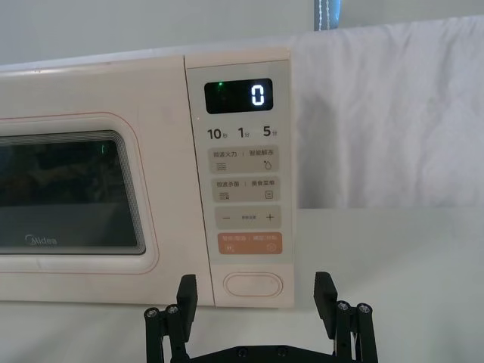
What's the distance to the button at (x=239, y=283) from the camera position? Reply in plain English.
I'd say 28.9 cm.
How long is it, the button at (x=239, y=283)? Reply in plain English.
My estimate is 5.6 cm.
